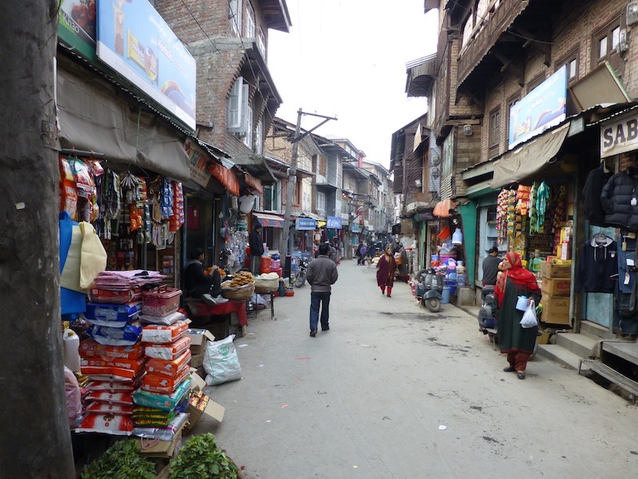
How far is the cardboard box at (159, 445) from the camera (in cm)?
355.9
